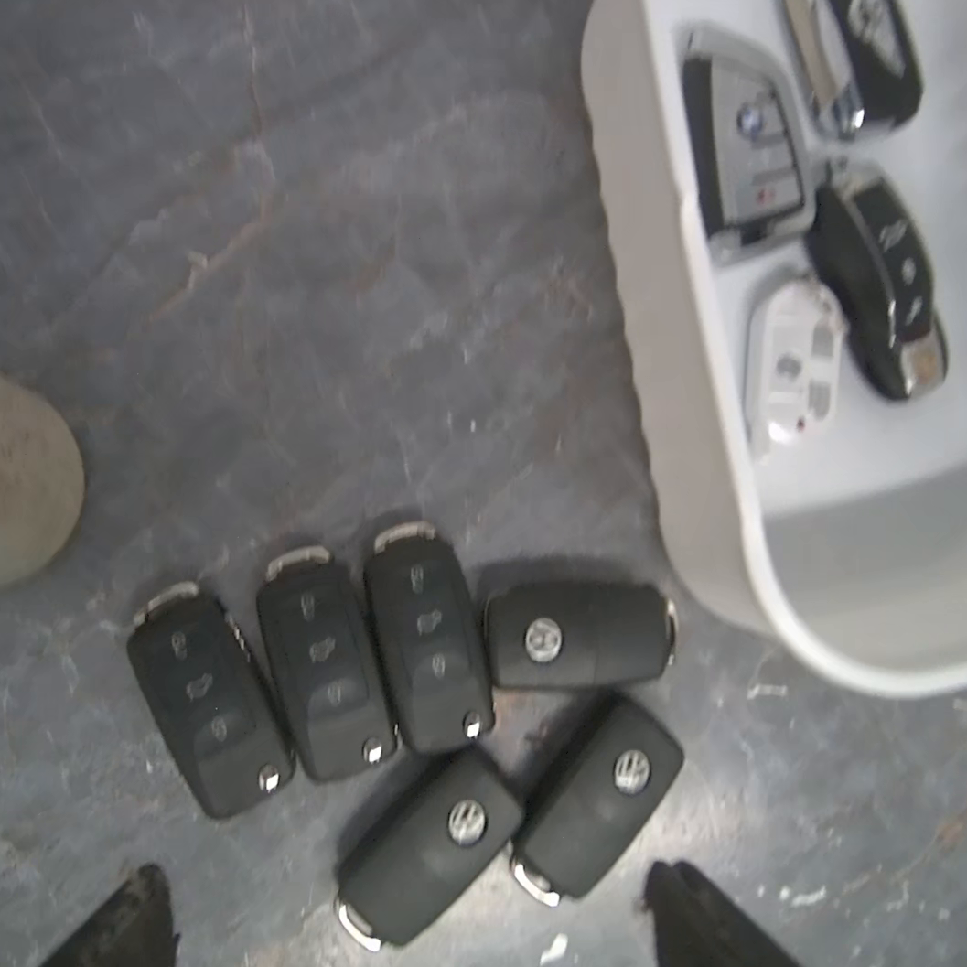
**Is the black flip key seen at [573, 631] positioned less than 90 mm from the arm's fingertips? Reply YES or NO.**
NO

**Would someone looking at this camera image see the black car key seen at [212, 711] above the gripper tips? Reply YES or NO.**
YES

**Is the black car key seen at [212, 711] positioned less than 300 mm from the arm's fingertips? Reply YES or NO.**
YES

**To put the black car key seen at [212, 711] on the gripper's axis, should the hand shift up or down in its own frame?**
down

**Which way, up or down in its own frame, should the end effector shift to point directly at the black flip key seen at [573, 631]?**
down

